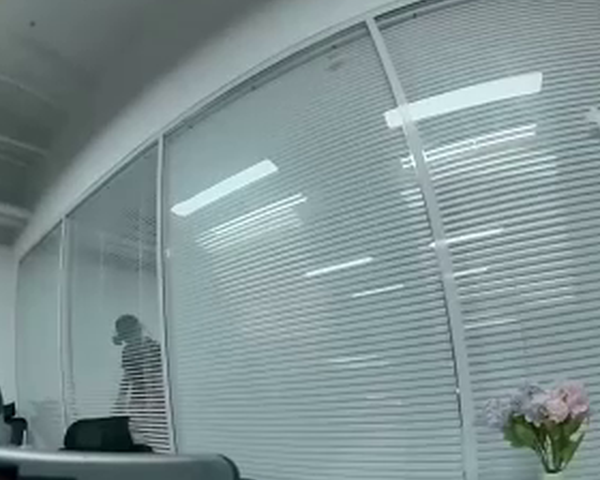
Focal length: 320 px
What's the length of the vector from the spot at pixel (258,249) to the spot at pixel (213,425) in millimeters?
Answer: Roughly 664 millimeters
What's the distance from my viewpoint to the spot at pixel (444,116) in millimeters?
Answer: Roughly 970 millimeters
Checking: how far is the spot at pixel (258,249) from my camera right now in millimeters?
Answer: Roughly 1138 millimeters
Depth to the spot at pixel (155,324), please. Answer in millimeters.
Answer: Roughly 1290 millimeters
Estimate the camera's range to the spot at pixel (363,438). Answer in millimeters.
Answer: Roughly 773 millimeters
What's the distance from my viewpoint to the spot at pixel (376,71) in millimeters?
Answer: Roughly 1144 millimeters
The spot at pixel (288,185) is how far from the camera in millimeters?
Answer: Roughly 1159 millimeters
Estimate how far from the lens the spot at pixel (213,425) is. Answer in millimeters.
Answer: Roughly 1008 millimeters
